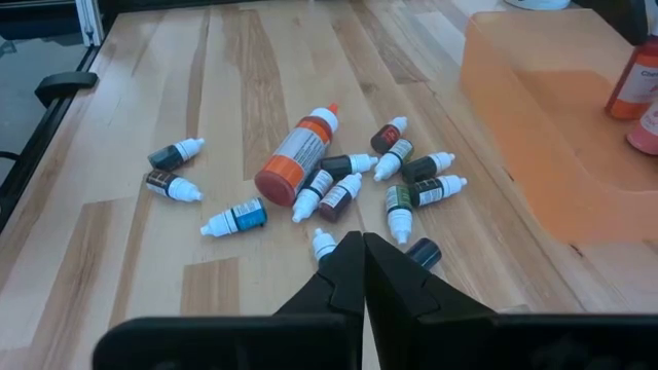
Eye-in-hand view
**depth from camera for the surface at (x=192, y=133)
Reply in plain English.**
The surface at (x=192, y=133) sits 33.1 cm from the camera.

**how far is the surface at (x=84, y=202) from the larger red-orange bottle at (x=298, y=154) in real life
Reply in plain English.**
Measured point to point, the larger red-orange bottle at (x=298, y=154) and the surface at (x=84, y=202) are 18.2 cm apart.

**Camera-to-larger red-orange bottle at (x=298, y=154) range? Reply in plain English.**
The range from the camera to the larger red-orange bottle at (x=298, y=154) is 26.3 cm.

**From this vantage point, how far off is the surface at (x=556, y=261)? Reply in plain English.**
The estimated depth of the surface at (x=556, y=261) from the camera is 23.5 cm.

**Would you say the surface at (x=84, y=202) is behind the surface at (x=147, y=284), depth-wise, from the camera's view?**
Yes

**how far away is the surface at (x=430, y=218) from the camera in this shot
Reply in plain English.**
Looking through the camera, the surface at (x=430, y=218) is about 26.1 cm away.

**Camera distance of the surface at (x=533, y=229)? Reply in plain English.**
The range from the camera to the surface at (x=533, y=229) is 25.2 cm.

